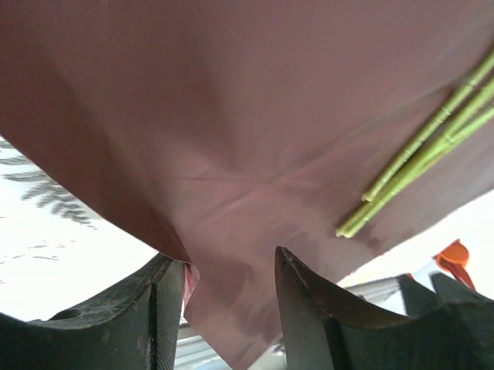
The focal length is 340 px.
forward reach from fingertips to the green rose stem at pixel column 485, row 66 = 4.1 inches.
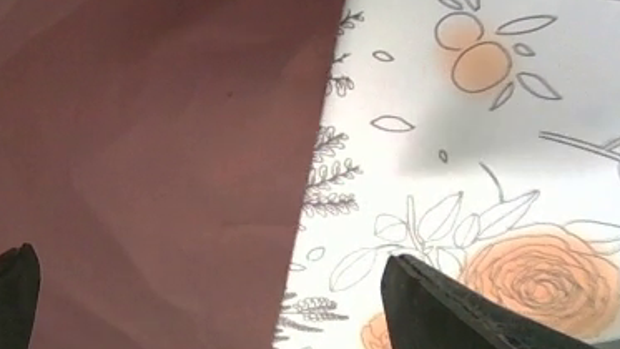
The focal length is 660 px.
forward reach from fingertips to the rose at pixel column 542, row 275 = 0.4 inches.
